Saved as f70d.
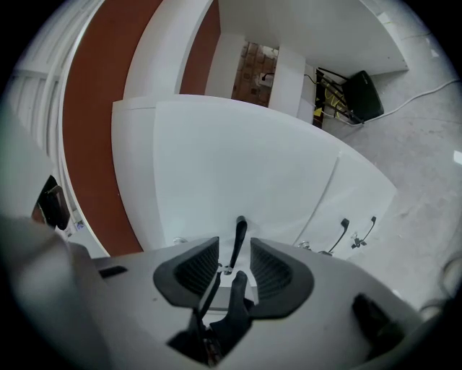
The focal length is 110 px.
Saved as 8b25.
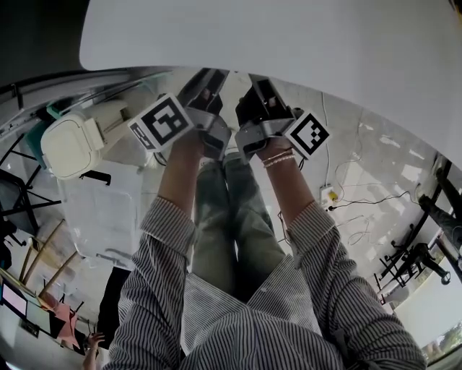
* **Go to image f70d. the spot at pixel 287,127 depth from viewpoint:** 8.2 cm
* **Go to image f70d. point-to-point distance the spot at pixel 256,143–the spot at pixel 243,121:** 2.1 cm
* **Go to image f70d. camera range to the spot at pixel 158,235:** 14.6 cm
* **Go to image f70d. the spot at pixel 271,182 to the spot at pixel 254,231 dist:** 6.1 cm
